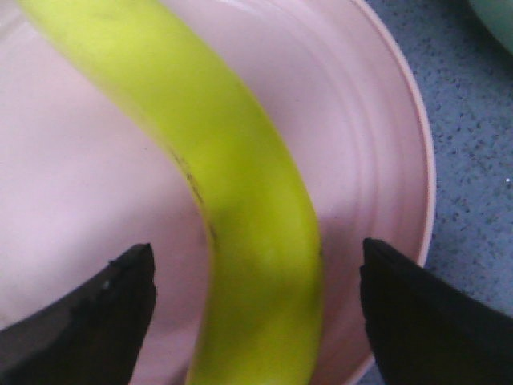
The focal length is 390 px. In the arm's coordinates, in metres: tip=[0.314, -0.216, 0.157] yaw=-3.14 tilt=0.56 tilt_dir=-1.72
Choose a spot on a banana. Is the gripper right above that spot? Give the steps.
Banana: pixel (240, 208)
Spot straight below the gripper: (253, 287)
Error right in the picture: about -0.005 m
Error up in the picture: about 0.024 m
Picture right, in the arm's axes = (cos(yaw), sin(yaw)) = (cos(-3.14), sin(-3.14)) = (-1.000, -0.002)
Picture up, in the arm's axes = (-sin(yaw), cos(yaw)) = (0.002, -1.000)
Move = error right * picture right + error up * picture up = -0.005 * (-1.000, -0.002) + 0.024 * (0.002, -1.000) = (0.005, -0.024) m
Target = tip + move = (0.314, -0.216) + (0.005, -0.024) = (0.319, -0.240) m
Distance to move = sqrt(0.005^2 + (-0.024)^2) = 0.025 m
Lined up (within 0.02 m)? 0.025 >= 0.02, so no
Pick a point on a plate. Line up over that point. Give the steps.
Plate: pixel (79, 160)
Spot straight below the gripper: (253, 287)
Error right in the picture: about -0.064 m
Error up in the picture: about 0.043 m
Picture right, in the arm's axes = (cos(yaw), sin(yaw)) = (cos(-3.14), sin(-3.14)) = (-1.000, -0.002)
Picture up, in the arm's axes = (-sin(yaw), cos(yaw)) = (0.002, -1.000)
Move = error right * picture right + error up * picture up = -0.064 * (-1.000, -0.002) + 0.043 * (0.002, -1.000) = (0.064, -0.043) m
Target = tip + move = (0.314, -0.216) + (0.064, -0.043) = (0.378, -0.259) m
Distance to move = sqrt(0.064^2 + (-0.043)^2) = 0.077 m
Lined up to begin with (within 0.02 m)? 0.077 >= 0.02, so no
